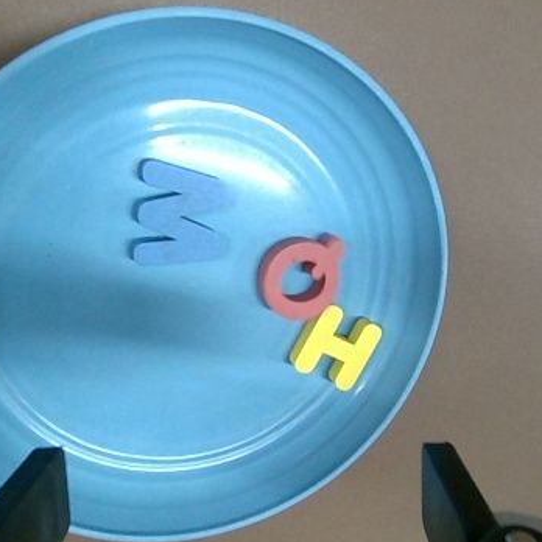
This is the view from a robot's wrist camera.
(1) For alignment with the blue plate @ 92,215, how should the TCP move sideways and vertically in the tool frame? Answer in a sentence.
Solution: Adjust 57 mm left and 60 mm up.
(2) What is the forward (approach-axis) distance from the jaw tips to the blue plate @ 92,215? Tell me briefly.
Solution: Around 56 mm to go.
